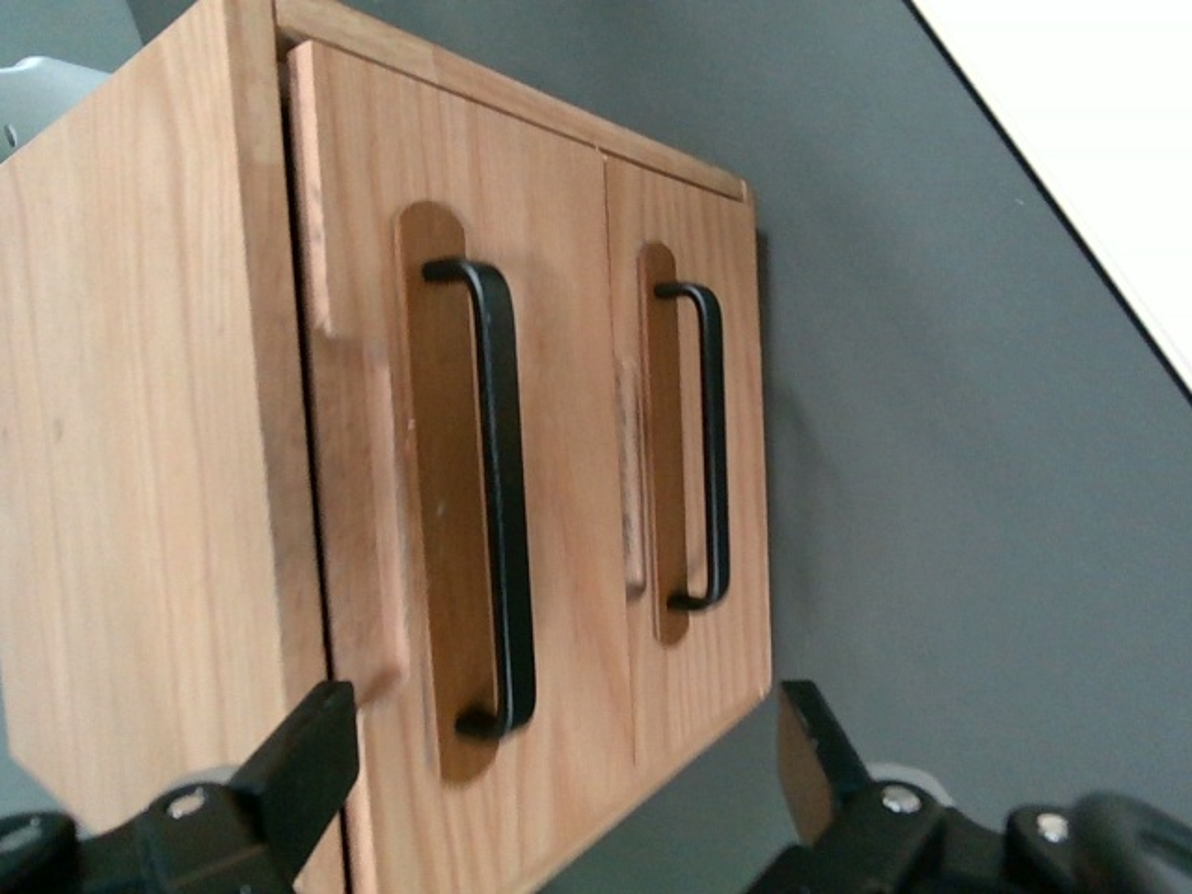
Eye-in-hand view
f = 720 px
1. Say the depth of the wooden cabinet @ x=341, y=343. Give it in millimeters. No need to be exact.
224
